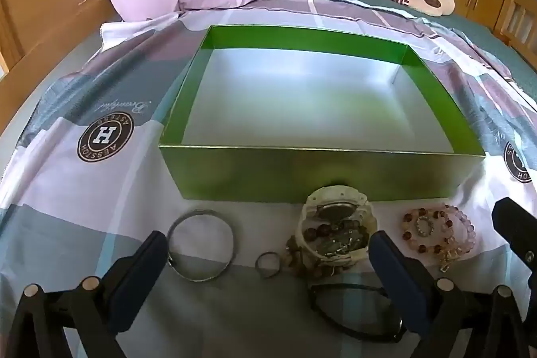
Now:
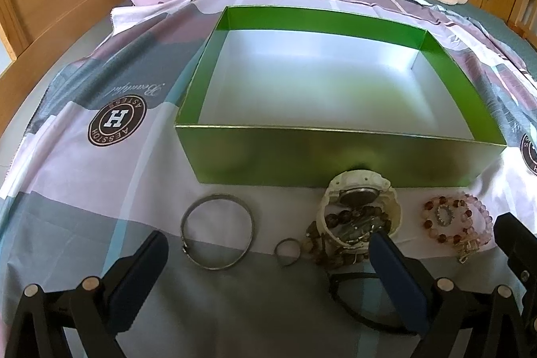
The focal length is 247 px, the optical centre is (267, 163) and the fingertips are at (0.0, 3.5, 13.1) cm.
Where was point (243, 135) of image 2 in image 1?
[224, 155]
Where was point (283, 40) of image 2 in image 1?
[267, 57]
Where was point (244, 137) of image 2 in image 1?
[225, 156]
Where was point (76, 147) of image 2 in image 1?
[66, 162]
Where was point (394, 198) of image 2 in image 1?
[371, 212]
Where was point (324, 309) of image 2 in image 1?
[304, 319]
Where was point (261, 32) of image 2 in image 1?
[246, 50]
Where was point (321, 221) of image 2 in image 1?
[299, 235]
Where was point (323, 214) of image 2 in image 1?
[301, 229]
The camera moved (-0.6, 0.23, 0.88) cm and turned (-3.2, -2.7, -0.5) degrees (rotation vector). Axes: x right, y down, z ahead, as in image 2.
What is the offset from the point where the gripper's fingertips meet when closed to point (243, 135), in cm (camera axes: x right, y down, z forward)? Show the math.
Match in image 1: (224, 155)
Lens distortion: small
Corrected for the turn = (224, 155) rotated by (3.2, 2.7, 0.5) degrees = (236, 141)
Shift in x = 236 - 243 = -7 px, too small to triangulate
Estimated depth ≈ 14.8 cm
Right of the camera = (x - centre x) · depth / focal length = (243 - 267) · 14.8 / 247 = -1.4 cm
Down from the camera = (y - centre y) · depth / focal length = (135 - 163) · 14.8 / 247 = -1.7 cm
From the fingertips = (right, down, depth) - fingertips = (-1.4, -1.7, 14.8) - (0.0, 3.5, 13.1) = (-1.4, -5.2, 1.7) cm
If I closed now, would that point be between the fingertips? no
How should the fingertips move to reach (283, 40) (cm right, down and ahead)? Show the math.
Match in image 1: (267, 57)
Lens distortion: too large to triangulate
Estimated depth ≈ 28.9 cm
Right of the camera ≈ 2.2 cm
Down from the camera ≈ -15.9 cm
From the fingertips = (right, down, depth) - fingertips = (2.2, -15.9, 28.9) - (0.0, 3.5, 13.1) = (2.2, -19.4, 15.8) cm
If I closed now, would that point be between the fingertips? no
